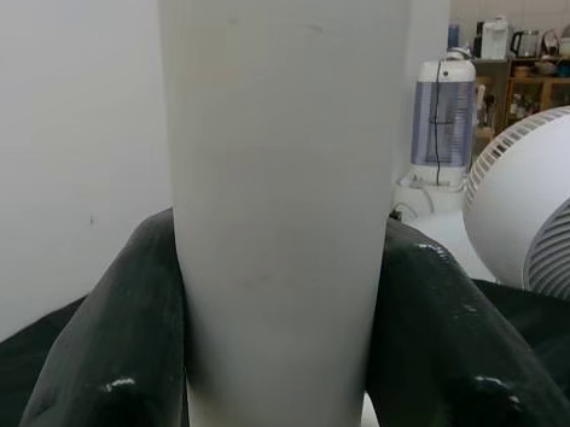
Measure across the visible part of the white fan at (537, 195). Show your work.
Real size: about 22.8 cm
Edge pixels: (537, 113), (537, 291)
Apparent size = 291 - 113 = 178 px
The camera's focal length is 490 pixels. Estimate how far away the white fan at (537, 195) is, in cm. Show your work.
Depth = focal length * real size / apparent size = 490 * 22.8 / 178 = 62.8 cm
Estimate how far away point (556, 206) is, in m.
0.554
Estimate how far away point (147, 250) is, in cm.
7.4
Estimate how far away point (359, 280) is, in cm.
6.7
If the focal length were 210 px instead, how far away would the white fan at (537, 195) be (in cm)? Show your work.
Depth = focal length * real size / apparent size = 210 * 22.8 / 178 = 26.9 cm
